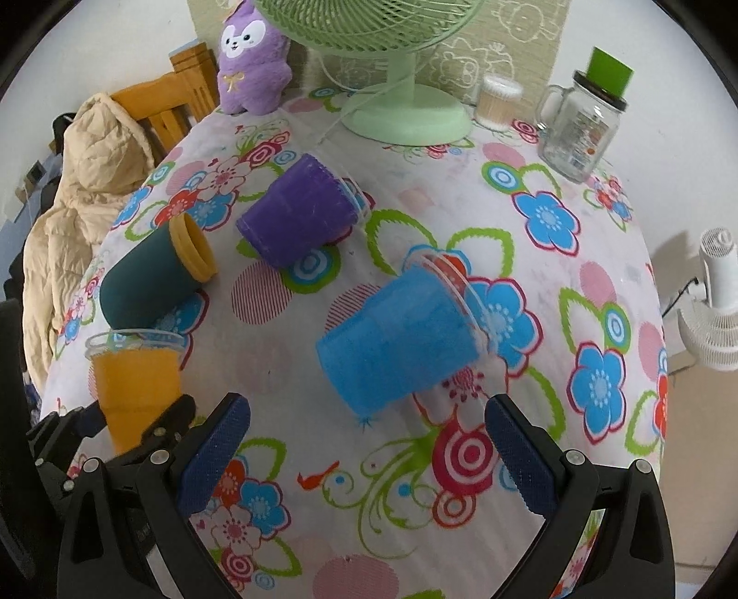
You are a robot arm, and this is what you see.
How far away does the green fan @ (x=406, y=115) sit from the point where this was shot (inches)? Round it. 11 in.
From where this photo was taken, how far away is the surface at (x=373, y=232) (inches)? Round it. 9 in.
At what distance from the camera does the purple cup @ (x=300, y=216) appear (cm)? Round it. 17 cm.
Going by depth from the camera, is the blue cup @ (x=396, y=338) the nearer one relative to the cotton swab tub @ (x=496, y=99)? Yes.
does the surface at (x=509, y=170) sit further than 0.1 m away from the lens Yes.
